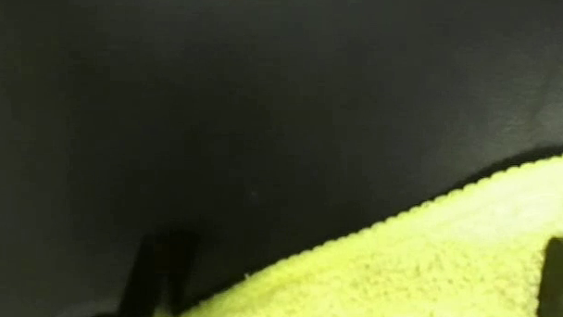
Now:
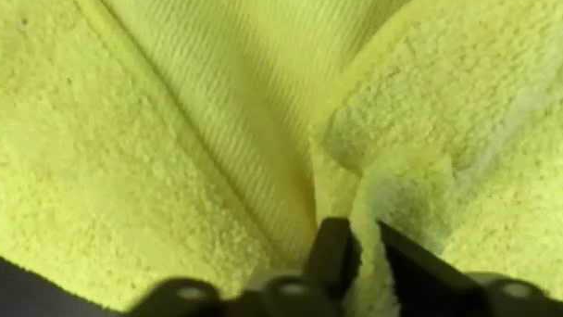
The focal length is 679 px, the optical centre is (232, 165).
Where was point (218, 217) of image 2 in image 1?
out of view
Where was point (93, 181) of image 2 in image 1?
out of view
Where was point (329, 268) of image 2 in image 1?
on the gripper
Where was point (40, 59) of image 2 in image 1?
out of view
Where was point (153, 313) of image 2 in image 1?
on the gripper
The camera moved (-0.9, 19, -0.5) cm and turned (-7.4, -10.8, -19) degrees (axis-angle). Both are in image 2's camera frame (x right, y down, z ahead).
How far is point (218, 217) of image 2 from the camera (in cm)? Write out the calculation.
Match in image 1: out of view, so can't triangulate
Estimated depth ~ 20.2 cm
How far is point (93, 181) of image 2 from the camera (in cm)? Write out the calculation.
Match in image 1: out of view, so can't triangulate
Estimated depth ~ 22.1 cm
